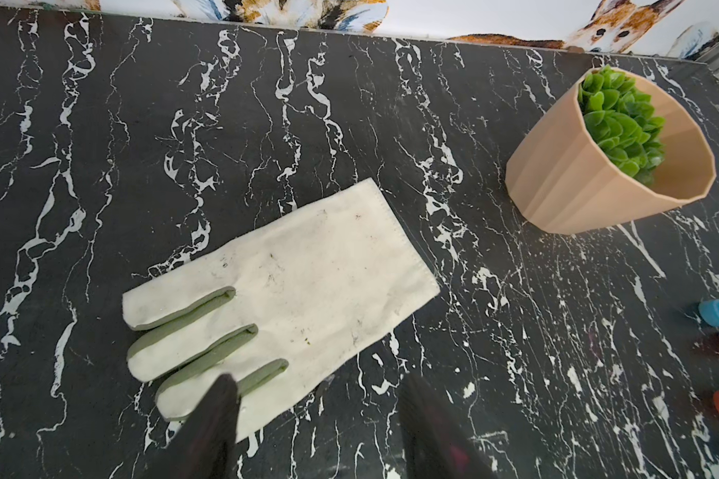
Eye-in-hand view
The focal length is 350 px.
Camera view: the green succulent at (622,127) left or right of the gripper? For the green succulent at (622,127), it's right.
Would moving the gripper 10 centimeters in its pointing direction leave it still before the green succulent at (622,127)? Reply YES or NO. YES
